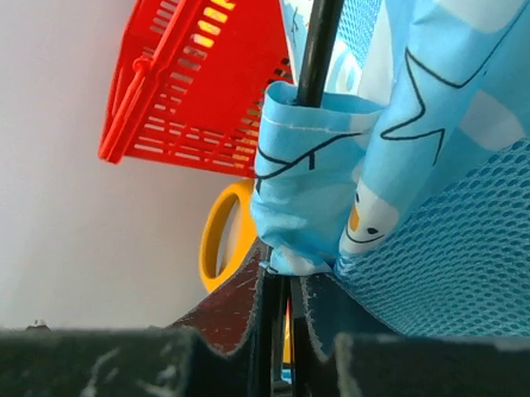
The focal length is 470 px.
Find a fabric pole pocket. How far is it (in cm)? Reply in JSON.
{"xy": [305, 181], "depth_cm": 10.1}
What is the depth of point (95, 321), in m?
0.702
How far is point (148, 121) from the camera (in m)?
0.523
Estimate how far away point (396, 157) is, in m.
0.094
